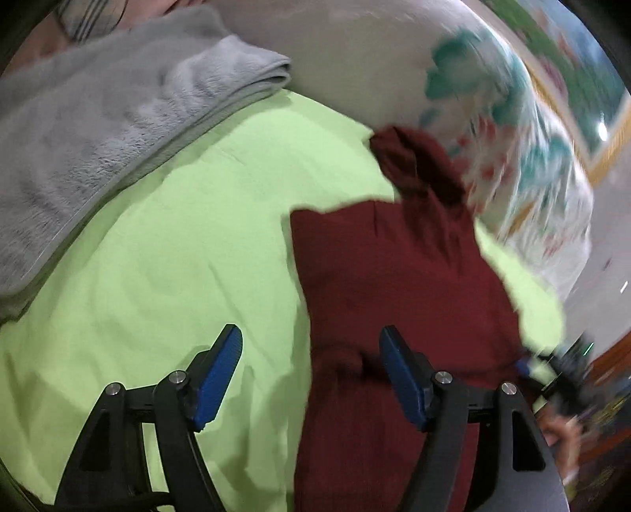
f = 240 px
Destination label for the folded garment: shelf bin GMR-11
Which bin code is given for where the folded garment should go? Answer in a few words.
Bin GMR-11
Would you say the spot located at [493, 130] or the dark red garment located at [387, 268] is farther from the camera?
the spot located at [493, 130]
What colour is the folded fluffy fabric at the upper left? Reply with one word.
Grey
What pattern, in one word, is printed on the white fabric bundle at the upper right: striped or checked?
Floral
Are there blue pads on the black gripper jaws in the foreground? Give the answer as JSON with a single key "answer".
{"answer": "yes"}
Okay, the point at [252, 121] versus the lime-green sheet located at [158, 256]: which one's closer to the camera?
the lime-green sheet located at [158, 256]
